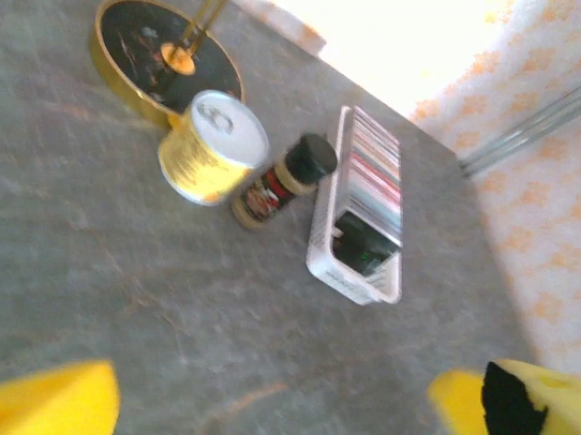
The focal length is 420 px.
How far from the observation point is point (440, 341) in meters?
0.518

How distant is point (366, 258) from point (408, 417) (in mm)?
165

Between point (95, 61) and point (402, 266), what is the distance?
41.2 cm

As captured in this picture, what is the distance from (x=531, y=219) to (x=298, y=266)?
1.983ft

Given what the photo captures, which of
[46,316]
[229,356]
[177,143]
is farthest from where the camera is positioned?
[177,143]

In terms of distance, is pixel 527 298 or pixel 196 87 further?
pixel 527 298

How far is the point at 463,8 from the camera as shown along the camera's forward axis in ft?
2.115

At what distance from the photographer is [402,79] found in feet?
2.457

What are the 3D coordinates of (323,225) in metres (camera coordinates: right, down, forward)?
(0.033, 0.008, 0.421)

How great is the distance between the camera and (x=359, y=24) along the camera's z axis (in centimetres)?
65.6

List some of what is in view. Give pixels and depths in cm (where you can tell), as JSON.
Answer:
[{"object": "clear tray", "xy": [324, 243]}, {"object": "credit cards", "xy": [374, 167], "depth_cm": 50.1}]

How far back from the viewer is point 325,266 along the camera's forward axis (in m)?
0.402

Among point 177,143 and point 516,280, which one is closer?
point 177,143

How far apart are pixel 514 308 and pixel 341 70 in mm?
505

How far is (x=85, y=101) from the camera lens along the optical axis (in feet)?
1.134

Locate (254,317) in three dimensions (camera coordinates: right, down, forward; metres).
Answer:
(-0.030, 0.084, 0.352)

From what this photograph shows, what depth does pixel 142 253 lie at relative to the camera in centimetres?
31.3

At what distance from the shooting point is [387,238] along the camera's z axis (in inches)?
17.45
